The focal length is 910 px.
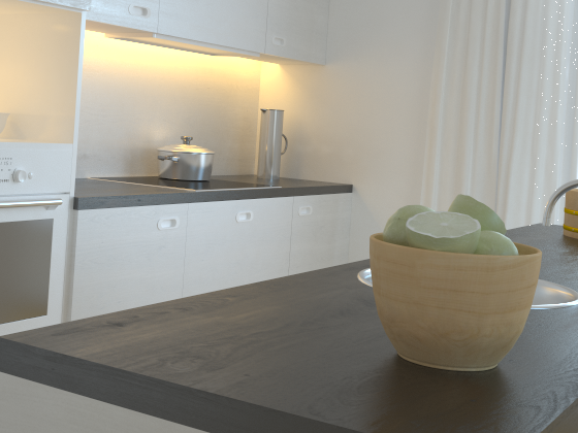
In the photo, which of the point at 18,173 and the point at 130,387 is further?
the point at 18,173

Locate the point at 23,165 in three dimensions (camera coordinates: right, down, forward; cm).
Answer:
(-80, -15, 271)

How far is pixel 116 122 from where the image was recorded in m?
3.90

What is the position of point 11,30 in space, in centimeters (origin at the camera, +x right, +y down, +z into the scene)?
(-94, -63, 300)

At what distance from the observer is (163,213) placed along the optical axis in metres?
3.30

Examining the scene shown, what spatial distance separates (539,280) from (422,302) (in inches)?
32.8

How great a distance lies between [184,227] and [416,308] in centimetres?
242

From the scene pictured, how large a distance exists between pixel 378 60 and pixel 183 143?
1.13 m

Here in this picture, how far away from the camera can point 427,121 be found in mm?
4357

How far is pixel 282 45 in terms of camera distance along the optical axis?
4.28 metres

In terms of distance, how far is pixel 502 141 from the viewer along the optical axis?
4140 mm

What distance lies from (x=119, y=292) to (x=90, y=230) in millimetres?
277

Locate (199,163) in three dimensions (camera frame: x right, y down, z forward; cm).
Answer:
(-39, -23, 400)

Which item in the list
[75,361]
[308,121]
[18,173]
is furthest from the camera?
[308,121]

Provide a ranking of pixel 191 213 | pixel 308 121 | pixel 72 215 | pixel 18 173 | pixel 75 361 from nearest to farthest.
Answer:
1. pixel 75 361
2. pixel 18 173
3. pixel 72 215
4. pixel 191 213
5. pixel 308 121

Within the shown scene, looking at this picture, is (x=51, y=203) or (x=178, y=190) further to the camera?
(x=178, y=190)

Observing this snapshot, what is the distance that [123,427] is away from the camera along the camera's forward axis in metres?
0.99

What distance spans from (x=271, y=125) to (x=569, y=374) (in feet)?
11.7

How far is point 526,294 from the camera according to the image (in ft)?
3.55

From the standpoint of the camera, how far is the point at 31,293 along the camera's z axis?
281 centimetres

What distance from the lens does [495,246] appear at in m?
1.09

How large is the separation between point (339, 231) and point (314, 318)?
3.24 m

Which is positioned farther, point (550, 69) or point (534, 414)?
point (550, 69)
